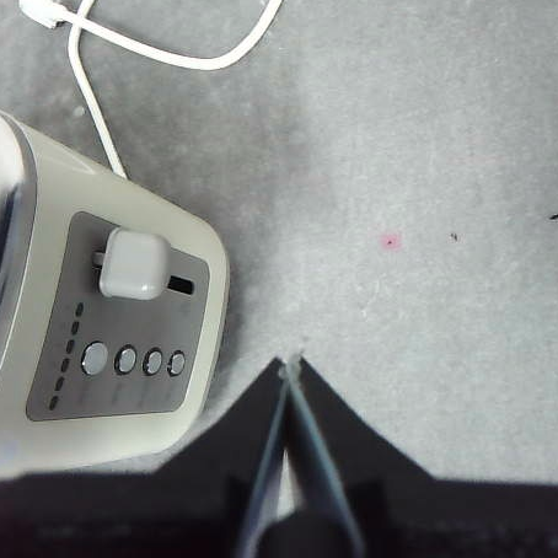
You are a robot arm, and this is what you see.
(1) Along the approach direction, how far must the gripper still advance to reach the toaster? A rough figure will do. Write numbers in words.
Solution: three inches
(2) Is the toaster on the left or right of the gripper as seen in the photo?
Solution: left
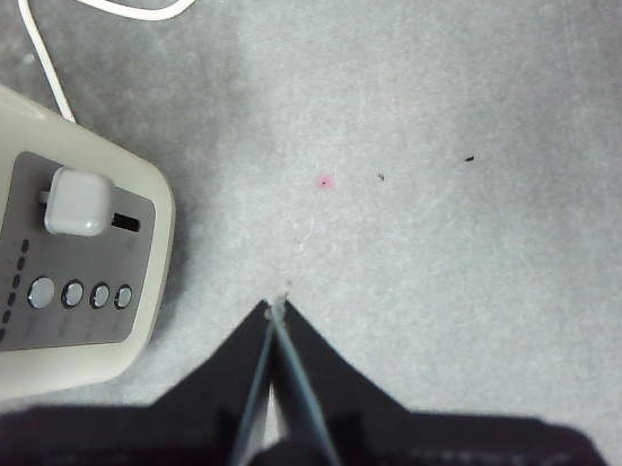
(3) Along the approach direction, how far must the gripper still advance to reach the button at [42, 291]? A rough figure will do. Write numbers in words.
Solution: three inches
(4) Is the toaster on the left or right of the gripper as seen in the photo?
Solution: left
